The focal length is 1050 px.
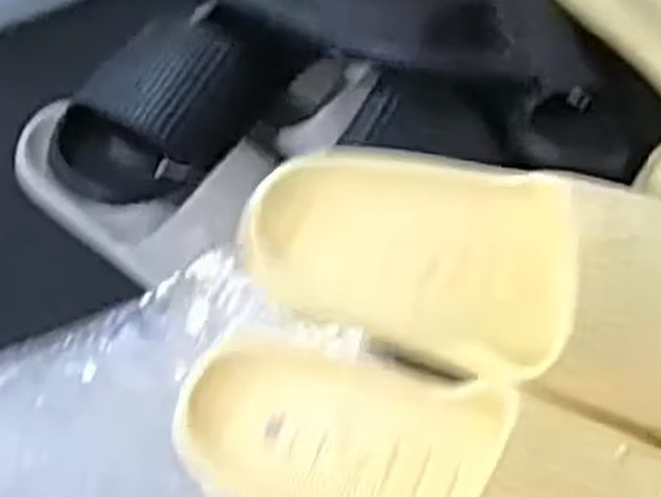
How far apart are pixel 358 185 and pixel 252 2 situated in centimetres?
24.6

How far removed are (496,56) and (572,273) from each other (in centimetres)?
29.5

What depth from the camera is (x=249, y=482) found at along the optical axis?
18.74 inches

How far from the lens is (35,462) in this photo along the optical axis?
1.953 feet

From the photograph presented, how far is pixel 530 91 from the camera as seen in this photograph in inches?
27.26

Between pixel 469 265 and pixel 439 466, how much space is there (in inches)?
3.54

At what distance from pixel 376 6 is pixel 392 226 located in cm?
21.2

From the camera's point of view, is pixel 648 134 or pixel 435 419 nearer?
pixel 435 419

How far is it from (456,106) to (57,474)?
33.5 centimetres

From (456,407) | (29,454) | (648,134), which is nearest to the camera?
(456,407)

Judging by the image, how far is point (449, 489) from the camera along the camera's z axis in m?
0.45

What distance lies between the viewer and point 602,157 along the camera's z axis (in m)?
0.72

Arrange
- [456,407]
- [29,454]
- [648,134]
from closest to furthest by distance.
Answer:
1. [456,407]
2. [29,454]
3. [648,134]

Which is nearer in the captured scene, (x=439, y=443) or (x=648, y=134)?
(x=439, y=443)

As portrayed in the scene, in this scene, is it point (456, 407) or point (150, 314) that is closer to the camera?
point (456, 407)

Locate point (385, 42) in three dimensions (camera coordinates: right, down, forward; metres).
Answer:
(0.034, -0.126, 0.651)

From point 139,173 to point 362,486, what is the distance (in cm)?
27.4

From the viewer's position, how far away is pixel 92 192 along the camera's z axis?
633 millimetres

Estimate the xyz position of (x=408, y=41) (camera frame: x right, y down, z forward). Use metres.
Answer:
(0.048, -0.126, 0.650)

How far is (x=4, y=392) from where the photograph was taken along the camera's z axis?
0.61 meters

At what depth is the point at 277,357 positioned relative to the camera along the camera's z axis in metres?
0.47

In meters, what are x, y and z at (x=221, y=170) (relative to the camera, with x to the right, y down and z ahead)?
(-0.070, -0.049, 0.667)

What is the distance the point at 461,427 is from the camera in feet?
1.46
